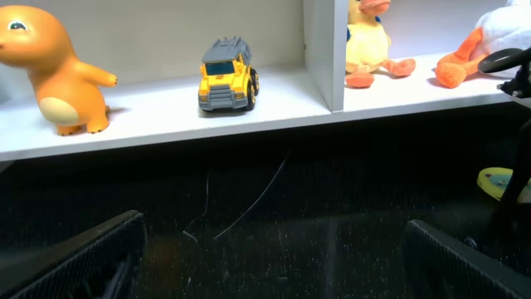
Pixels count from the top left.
Query: Determine the 3D coordinates of the truck in the camera frame, defined as x right, y up, z backward, and express them in cm.
Result: [-3.4, 7.0, -30.1]
Query: How is the orange dinosaur toy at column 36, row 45 positioned relative to the camera? Give its x, y, z in cm, where the axes are x right, y up, z backward.
Result: [-22.1, 10.4, -26.3]
